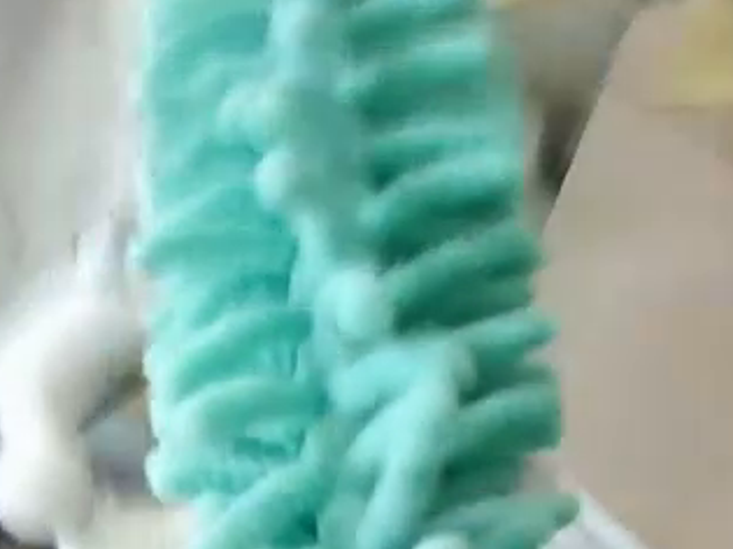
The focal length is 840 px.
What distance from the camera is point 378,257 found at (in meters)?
0.109

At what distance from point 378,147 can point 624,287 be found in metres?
0.871

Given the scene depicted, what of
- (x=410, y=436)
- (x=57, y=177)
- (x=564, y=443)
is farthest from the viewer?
(x=57, y=177)

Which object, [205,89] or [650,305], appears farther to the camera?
[650,305]

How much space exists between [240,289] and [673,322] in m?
0.791

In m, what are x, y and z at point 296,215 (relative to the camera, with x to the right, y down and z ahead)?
(-0.009, -0.008, 0.108)

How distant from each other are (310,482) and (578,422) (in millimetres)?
866

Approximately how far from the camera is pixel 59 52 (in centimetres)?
542.7

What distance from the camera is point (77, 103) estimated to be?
5569 millimetres

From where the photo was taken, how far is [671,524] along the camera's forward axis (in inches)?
28.27

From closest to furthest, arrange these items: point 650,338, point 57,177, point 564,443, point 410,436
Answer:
point 410,436 < point 650,338 < point 564,443 < point 57,177

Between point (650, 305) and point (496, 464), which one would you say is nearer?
point (496, 464)

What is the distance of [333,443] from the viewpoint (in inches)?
4.07

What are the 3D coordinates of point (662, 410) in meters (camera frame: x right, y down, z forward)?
(0.296, 0.137, 0.795)

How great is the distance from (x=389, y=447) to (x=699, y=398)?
725 mm

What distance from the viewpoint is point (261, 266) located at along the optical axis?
11.2 centimetres

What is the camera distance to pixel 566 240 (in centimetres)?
109.3

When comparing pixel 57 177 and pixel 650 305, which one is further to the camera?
pixel 57 177

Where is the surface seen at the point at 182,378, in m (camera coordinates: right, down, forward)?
(-0.025, 0.014, 0.110)

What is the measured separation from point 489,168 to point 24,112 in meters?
5.999

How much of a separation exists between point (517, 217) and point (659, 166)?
89.7 cm

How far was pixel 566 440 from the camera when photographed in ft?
3.050

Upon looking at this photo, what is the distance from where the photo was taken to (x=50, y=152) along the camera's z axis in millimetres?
5613
